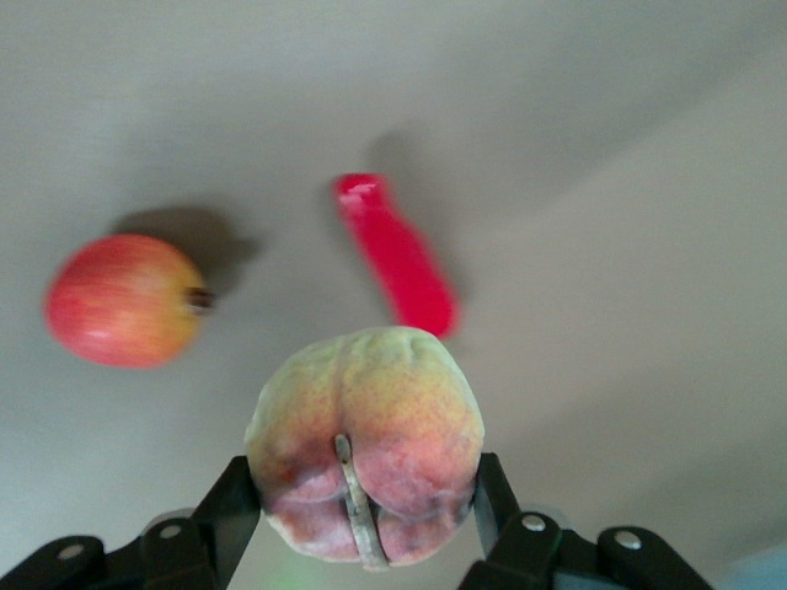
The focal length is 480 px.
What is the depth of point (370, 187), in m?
0.270
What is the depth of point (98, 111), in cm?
24.5
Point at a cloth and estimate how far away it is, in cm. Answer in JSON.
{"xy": [400, 255], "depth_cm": 28.5}
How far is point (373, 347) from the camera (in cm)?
15.1
